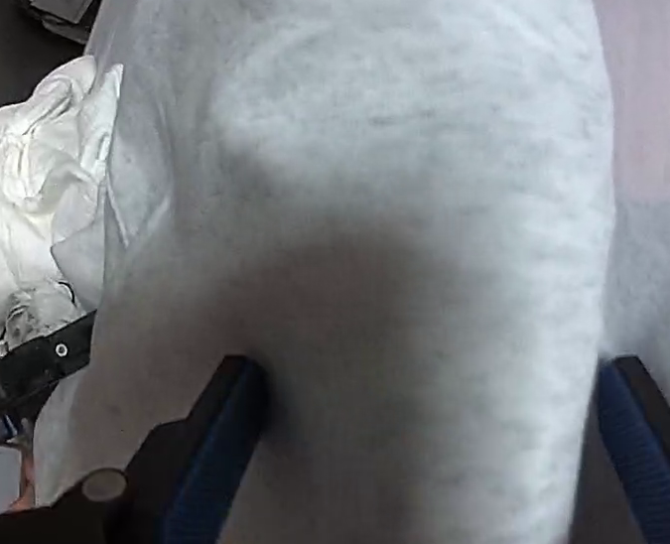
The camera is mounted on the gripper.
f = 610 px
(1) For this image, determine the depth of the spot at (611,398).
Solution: Approximately 3.7 inches.
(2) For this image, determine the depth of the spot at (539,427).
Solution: Approximately 3.5 inches.
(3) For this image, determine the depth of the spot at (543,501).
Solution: Approximately 3.4 inches.
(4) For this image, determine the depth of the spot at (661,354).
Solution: Approximately 3.7 inches.
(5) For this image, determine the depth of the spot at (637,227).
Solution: Approximately 4.0 inches.
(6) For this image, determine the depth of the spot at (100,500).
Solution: Approximately 3.0 inches.
